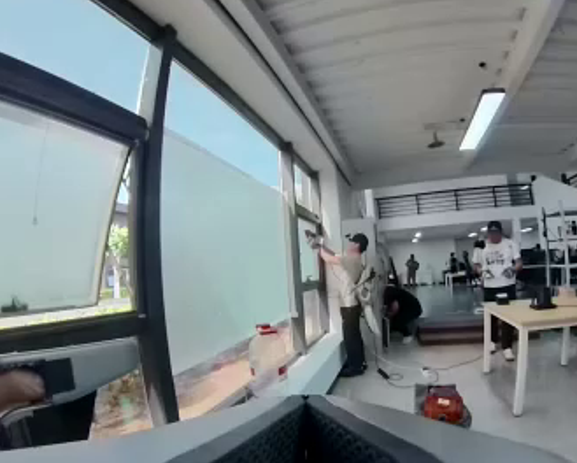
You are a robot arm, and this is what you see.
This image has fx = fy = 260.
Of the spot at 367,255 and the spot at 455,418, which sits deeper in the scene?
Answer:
the spot at 367,255
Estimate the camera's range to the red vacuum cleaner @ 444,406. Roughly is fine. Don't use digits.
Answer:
four feet
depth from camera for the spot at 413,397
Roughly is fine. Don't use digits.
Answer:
six feet
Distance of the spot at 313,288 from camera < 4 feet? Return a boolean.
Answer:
false
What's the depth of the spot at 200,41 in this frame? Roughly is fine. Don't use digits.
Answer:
four feet
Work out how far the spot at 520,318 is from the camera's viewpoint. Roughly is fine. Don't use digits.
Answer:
five feet
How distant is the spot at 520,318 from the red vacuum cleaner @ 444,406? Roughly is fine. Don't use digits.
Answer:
three feet
